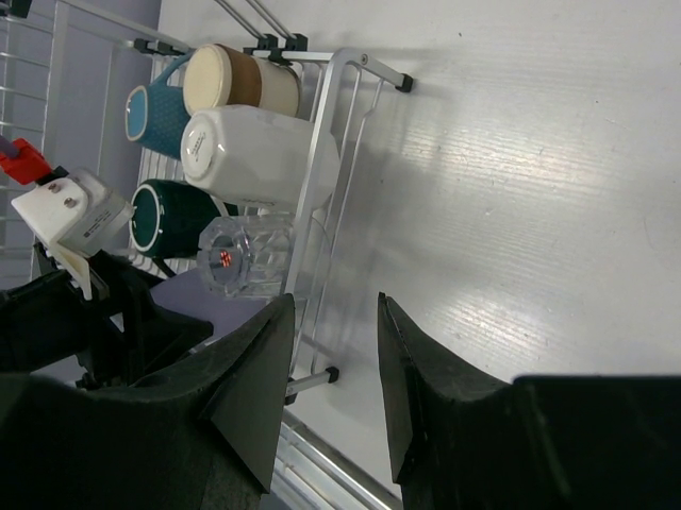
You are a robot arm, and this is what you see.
Does pixel [401, 148] sit beyond the 20 inches mark from the camera? Return a boolean.

false

Give me the depth of the rack seen at [329, 137]. [inches] Number only.

13.8

What's the camera's distance to pixel [15, 333] in inches? Number only.

9.9

What depth would a depth sensor at the camera report for pixel [272, 38] in inches? Number only.

16.5

Find which of the light blue mug seen at [150, 112] and pixel [602, 48] lies farther from the camera.

light blue mug seen at [150, 112]

I want to know how far the light blue mug seen at [150, 112] is from pixel [15, 333]. [inches] Number only.

8.6

